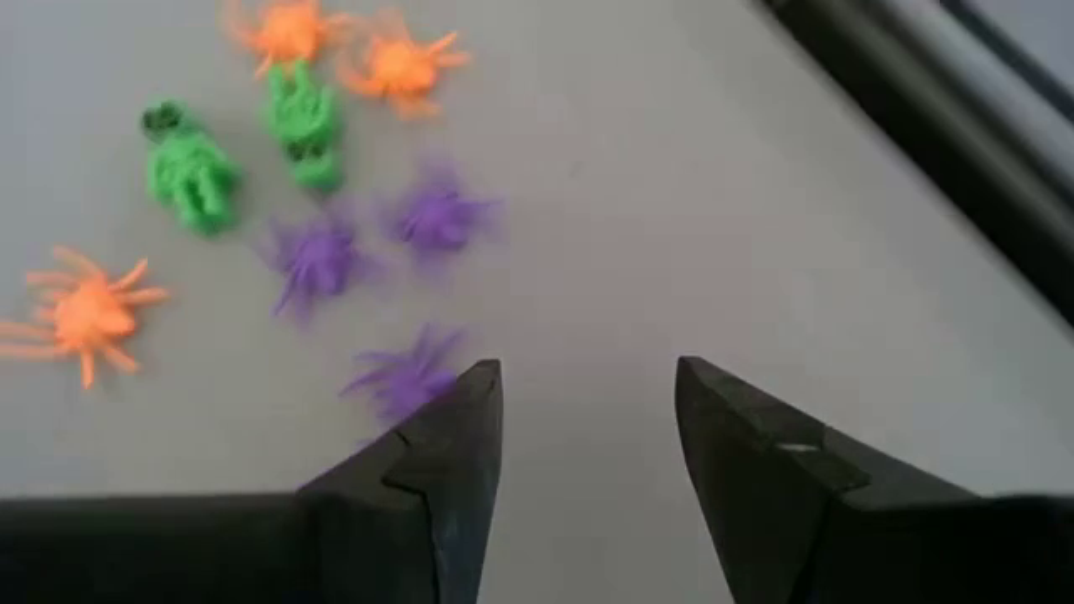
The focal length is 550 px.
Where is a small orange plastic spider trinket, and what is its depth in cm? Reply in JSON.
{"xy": [292, 32], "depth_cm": 14.7}
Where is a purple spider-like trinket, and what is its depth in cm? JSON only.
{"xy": [314, 254], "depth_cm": 13.4}
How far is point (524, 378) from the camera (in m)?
0.130
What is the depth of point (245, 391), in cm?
12.6
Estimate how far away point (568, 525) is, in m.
0.123
